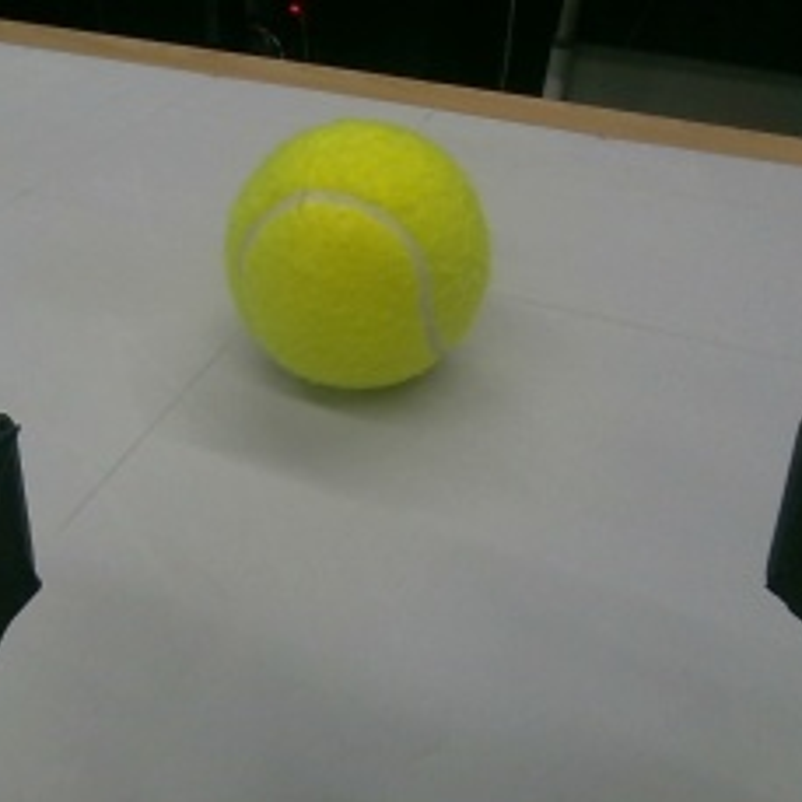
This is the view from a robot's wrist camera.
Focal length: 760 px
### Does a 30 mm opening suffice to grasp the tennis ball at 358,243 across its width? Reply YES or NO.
NO.

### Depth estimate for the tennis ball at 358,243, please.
16.6 cm.

